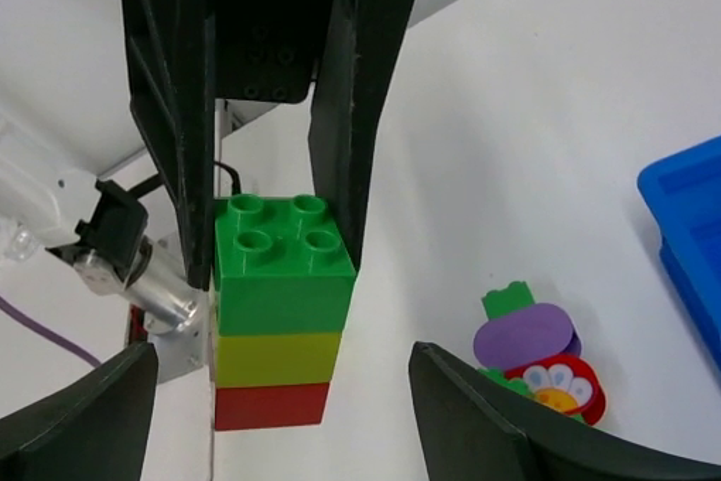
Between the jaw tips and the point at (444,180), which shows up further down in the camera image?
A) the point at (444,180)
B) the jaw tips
B
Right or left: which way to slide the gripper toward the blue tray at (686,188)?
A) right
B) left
A
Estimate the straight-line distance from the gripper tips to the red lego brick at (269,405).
1.5 cm.
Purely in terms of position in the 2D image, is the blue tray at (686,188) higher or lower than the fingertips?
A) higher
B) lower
A
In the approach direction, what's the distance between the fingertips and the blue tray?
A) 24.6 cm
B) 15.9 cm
B
